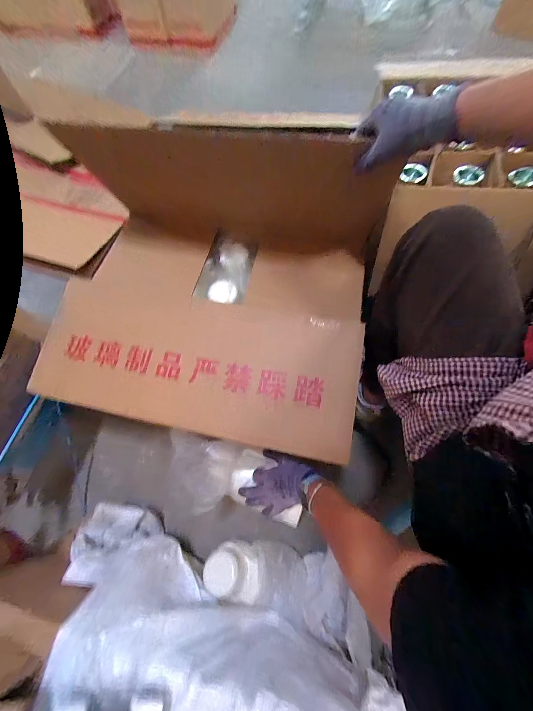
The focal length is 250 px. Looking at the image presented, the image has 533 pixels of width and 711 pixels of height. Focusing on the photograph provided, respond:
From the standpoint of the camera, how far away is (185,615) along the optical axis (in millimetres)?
455

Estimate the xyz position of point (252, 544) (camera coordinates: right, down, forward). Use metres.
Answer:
(-0.033, 0.439, 0.576)

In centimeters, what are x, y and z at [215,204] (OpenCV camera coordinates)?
(-12.3, -36.4, 59.8)

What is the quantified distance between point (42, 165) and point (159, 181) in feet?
3.142

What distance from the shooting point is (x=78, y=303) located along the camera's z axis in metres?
0.541

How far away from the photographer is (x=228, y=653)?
41.8 cm

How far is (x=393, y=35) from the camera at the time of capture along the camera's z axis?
1.428 meters

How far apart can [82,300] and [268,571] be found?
71.8 cm

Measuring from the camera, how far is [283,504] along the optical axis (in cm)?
50.7

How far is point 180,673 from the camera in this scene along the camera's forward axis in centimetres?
37.8

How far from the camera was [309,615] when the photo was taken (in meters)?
0.528

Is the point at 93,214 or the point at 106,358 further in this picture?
the point at 93,214

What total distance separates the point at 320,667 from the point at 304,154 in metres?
0.882

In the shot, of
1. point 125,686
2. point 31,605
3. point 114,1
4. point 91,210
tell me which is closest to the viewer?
point 125,686

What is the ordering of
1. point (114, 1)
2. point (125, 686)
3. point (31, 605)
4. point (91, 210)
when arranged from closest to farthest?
point (125, 686), point (31, 605), point (91, 210), point (114, 1)

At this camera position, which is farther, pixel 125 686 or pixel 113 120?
pixel 113 120

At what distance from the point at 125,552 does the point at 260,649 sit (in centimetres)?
31.2

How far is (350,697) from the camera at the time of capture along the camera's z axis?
383 mm

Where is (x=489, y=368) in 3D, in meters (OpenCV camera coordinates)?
(0.268, 0.015, 0.298)

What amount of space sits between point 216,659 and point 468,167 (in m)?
1.010

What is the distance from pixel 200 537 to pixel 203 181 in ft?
2.657

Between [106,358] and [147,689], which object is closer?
[147,689]

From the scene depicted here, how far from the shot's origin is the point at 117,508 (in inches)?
23.21
